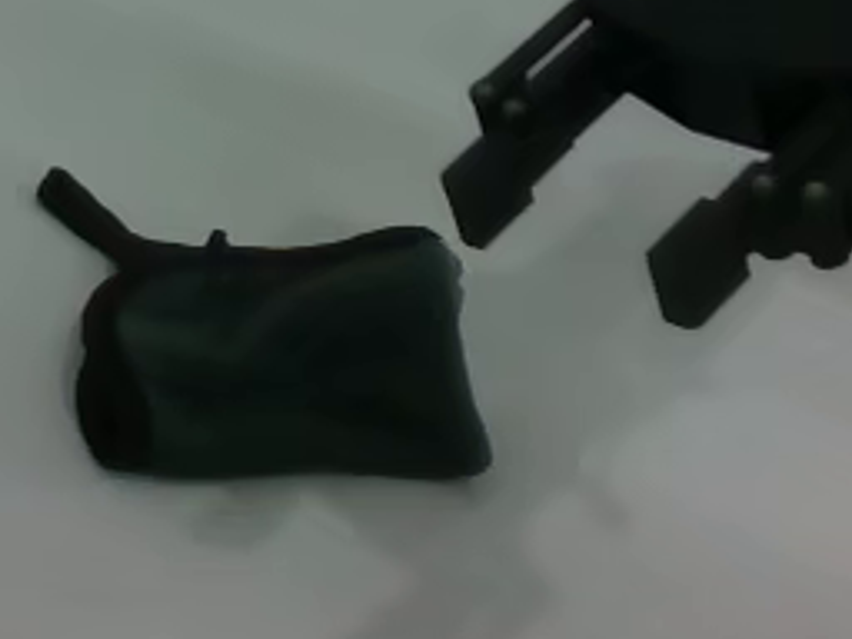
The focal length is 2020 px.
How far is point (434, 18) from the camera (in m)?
0.833
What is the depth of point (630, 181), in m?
0.731
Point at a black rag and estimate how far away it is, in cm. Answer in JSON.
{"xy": [284, 357], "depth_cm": 53.8}
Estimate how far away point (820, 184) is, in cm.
41.3
